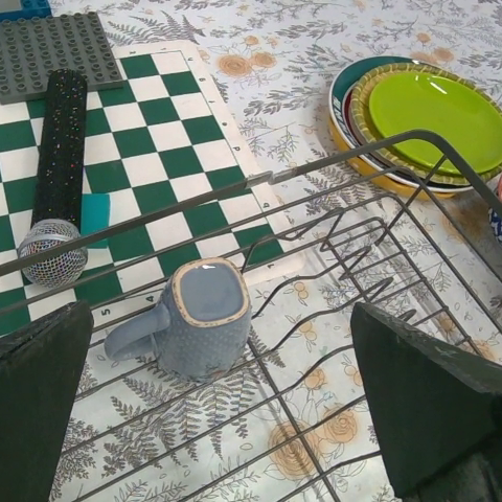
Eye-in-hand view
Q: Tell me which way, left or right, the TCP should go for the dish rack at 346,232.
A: I'd say right.
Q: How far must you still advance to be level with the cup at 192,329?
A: Around 4.9 cm forward.
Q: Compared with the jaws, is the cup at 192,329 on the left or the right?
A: Should be left.
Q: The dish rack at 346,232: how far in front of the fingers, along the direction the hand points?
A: Roughly 21.6 cm ahead of the tips.
